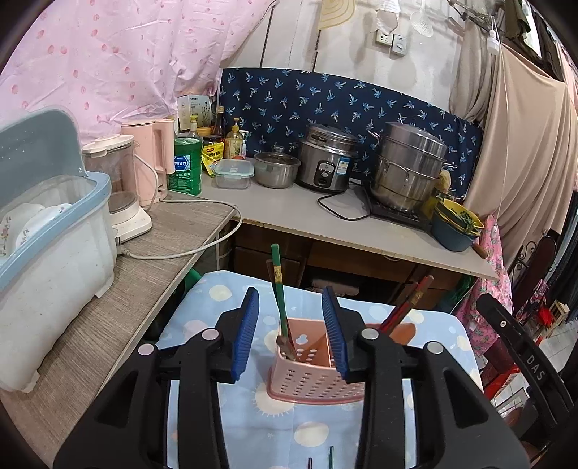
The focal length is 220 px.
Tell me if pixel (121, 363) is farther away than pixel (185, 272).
No

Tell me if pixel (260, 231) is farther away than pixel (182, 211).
Yes

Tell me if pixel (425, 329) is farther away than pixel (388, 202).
No

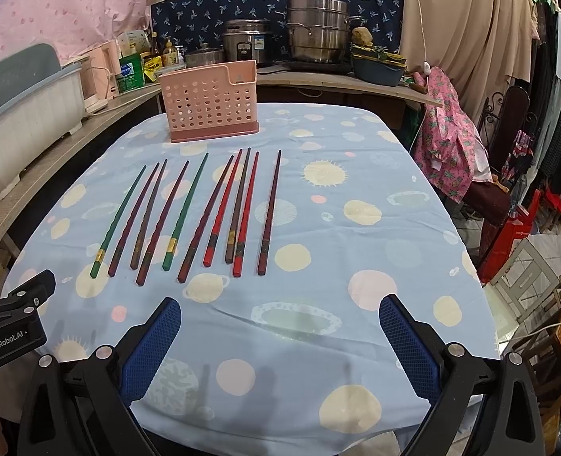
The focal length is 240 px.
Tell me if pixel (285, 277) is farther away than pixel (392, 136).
No

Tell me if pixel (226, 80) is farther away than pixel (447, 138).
No

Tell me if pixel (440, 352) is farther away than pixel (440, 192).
No

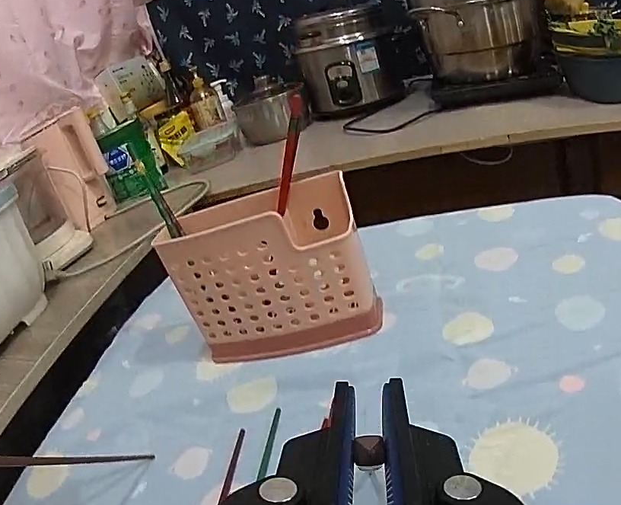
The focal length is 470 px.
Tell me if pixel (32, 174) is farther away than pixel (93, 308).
Yes

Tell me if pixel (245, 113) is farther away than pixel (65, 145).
Yes

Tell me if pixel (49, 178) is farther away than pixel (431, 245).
Yes

